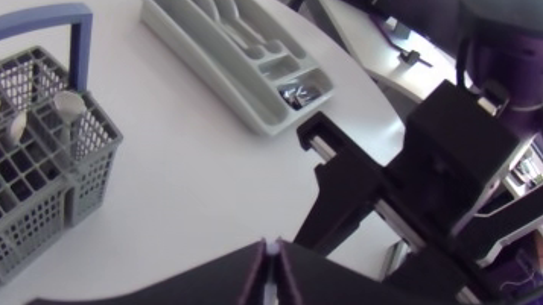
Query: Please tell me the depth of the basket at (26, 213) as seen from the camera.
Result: It's 196 mm away.
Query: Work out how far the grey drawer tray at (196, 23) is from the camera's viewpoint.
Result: 594 mm from the camera.
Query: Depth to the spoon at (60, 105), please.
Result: It's 244 mm away.
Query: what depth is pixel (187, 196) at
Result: It's 412 mm away.
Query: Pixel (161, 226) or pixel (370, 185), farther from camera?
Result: Pixel (161, 226) sits farther back.
